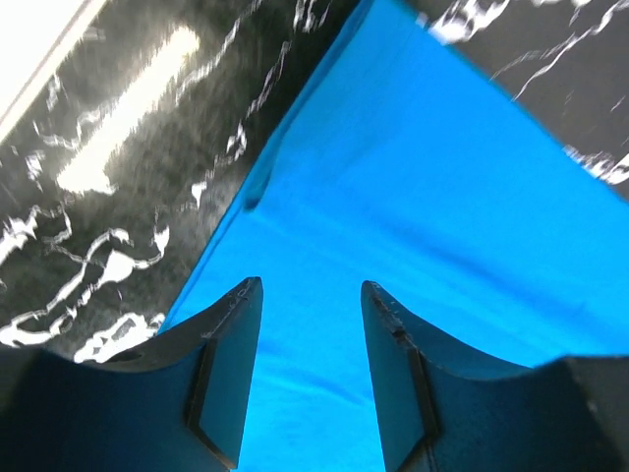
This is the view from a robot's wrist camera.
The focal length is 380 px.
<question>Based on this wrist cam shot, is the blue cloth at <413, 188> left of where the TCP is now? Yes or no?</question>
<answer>no</answer>
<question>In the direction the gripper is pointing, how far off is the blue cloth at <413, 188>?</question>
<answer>76 millimeters</answer>
